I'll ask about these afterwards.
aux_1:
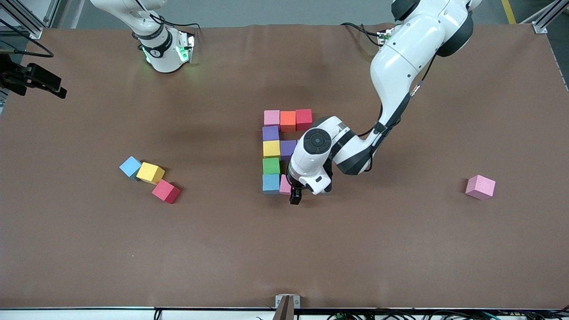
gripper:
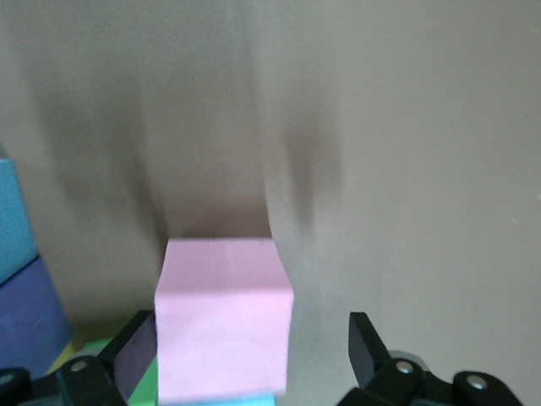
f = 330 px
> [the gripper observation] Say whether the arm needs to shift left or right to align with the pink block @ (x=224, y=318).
Left
